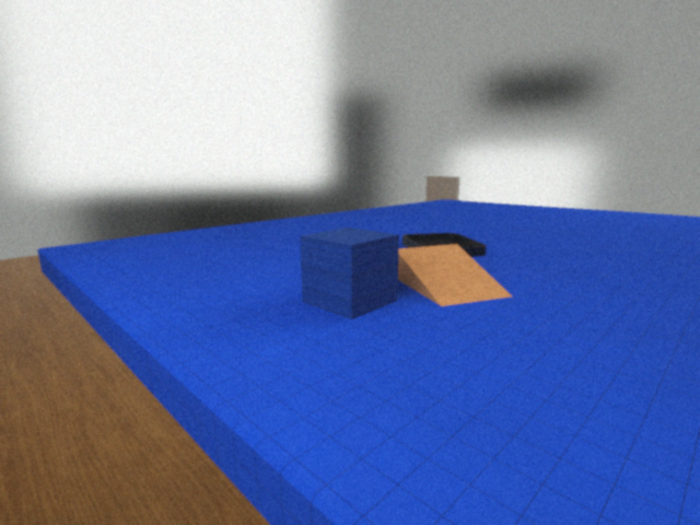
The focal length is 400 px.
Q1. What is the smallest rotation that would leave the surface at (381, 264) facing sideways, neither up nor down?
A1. about 0 deg

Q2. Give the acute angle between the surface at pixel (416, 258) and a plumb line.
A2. about 71 deg

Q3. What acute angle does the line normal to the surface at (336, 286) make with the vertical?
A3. about 90 deg

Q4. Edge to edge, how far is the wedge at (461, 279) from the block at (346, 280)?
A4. about 2.3 centimetres

